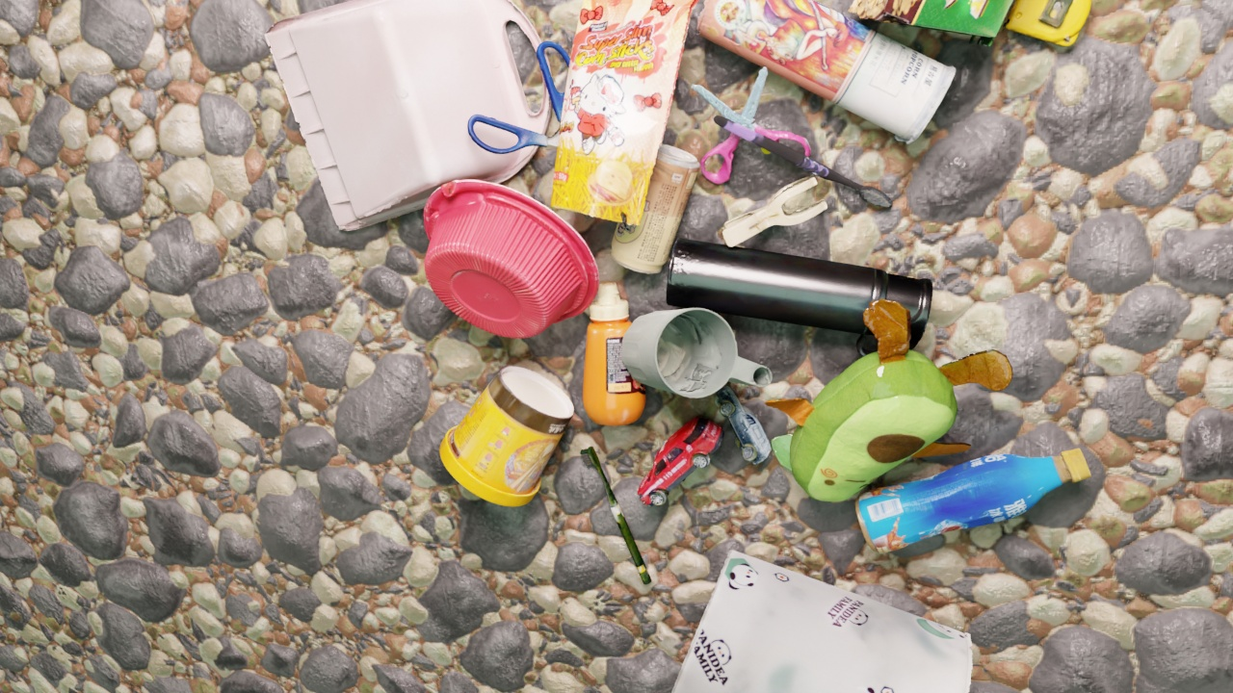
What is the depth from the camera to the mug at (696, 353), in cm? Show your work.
Edge pixels: (633, 377), (765, 366)
Actual span parallel to the image plane ≈ 13.1 cm
Span in the image = √((765 - 633)² + (377 - 366)²) = 132 px
Focal length ≈ 880 px
Distance from the camera = focal length · actual span / span in the image = 880 · 13.1 / 132 = 87.3 cm
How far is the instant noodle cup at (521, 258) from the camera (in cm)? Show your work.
Edge pixels: (423, 263), (596, 264)
Actual span parallel to the image plane ≈ 17.0 cm
Span in the image = √((596 - 423)² + (264 - 263)²) = 173 px
Distance from the camera = focal length · actual span / span in the image = 880 · 17.0 / 173 = 86.5 cm
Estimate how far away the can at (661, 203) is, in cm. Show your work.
Edge pixels: (676, 147), (631, 270)
Actual span parallel to the image plane ≈ 12.8 cm
Span in the image = √((676 - 631)² + (270 - 147)²) = 131 px
Distance from the camera = focal length · actual span / span in the image = 880 · 12.8 / 131 = 86.0 cm
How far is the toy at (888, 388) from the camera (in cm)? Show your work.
Edge pixels: (830, 502), (990, 351)
Actual span parallel to the image plane ≈ 21.2 cm
Span in the image = √((990 - 830)² + (502 - 351)²) = 220 px
Distance from the camera = focal length · actual span / span in the image = 880 · 21.2 / 220 = 84.8 cm
